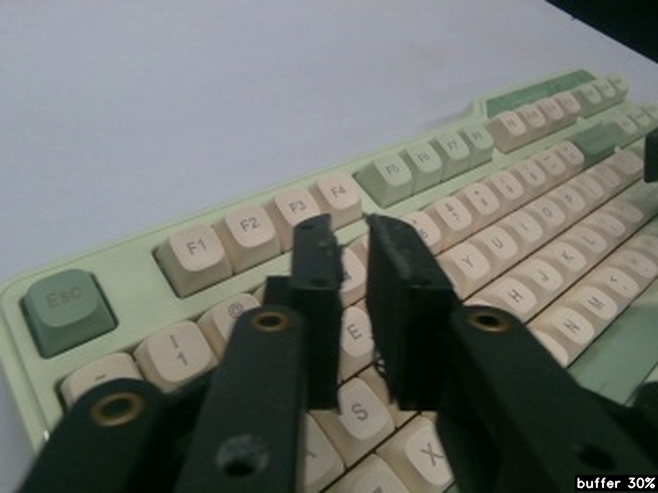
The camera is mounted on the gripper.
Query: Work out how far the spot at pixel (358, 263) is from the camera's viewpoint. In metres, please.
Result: 0.141 metres
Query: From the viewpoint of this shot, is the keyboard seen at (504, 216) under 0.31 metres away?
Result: Yes
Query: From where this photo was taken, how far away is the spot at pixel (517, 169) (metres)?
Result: 0.203 metres
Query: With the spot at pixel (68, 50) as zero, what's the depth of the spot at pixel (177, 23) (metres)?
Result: 0.046 metres
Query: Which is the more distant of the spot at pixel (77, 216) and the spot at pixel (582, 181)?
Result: The spot at pixel (582, 181)
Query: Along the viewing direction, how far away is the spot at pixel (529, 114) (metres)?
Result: 0.233 metres
